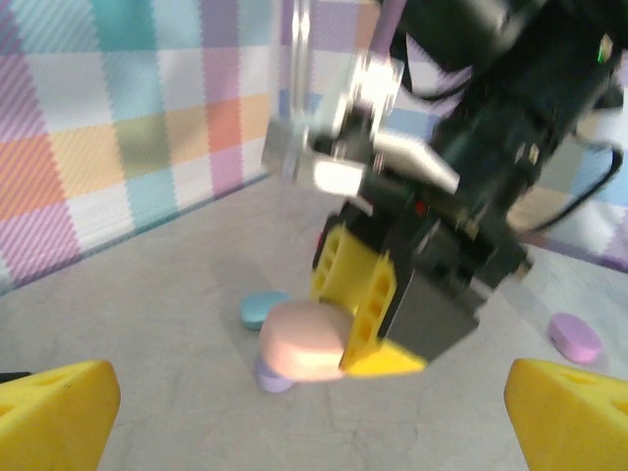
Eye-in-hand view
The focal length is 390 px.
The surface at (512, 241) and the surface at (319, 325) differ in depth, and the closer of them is the surface at (512, 241).
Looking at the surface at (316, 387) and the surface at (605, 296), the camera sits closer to the surface at (316, 387).
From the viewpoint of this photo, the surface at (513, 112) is 7.2 inches away.
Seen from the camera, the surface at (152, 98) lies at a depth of 22.5 inches.
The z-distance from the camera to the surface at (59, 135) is 18.8 inches.
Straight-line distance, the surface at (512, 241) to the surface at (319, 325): 3.9 inches.
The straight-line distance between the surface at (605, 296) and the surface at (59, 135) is 29.8 inches.
